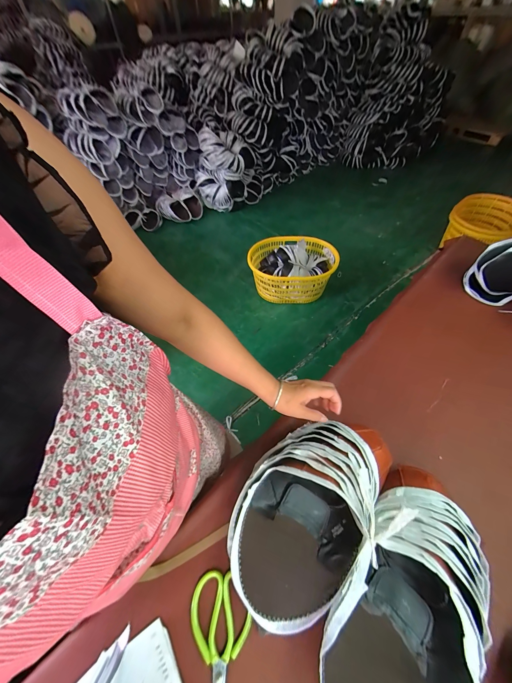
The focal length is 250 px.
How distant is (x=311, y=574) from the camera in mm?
396

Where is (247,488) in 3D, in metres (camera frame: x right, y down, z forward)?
(-0.016, 0.262, 0.443)

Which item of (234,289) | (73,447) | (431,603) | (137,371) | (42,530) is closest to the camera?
(42,530)

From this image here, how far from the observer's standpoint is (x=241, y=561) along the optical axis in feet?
1.366

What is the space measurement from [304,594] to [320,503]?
126 millimetres

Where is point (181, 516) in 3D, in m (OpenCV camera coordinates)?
(-0.130, 0.305, 0.432)

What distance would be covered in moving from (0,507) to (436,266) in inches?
48.95

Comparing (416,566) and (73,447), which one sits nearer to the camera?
(73,447)

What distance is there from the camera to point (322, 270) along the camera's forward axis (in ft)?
5.810

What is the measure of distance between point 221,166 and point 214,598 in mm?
2944

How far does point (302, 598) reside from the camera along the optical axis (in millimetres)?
387

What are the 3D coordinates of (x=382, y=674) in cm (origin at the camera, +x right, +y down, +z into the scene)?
(17.3, 45.4, 33.8)

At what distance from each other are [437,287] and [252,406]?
1003mm

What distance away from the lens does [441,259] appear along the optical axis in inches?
38.62

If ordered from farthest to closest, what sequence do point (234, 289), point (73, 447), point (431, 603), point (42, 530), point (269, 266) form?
point (234, 289) > point (269, 266) > point (431, 603) > point (73, 447) > point (42, 530)

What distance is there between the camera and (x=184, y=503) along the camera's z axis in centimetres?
43.4

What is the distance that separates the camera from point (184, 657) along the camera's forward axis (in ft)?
1.268

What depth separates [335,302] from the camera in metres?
1.848

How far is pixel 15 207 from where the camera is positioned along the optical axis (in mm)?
153

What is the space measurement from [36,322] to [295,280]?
61.85 inches

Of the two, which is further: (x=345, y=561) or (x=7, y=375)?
(x=345, y=561)

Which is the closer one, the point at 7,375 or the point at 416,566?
the point at 7,375

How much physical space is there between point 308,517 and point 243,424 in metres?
0.921
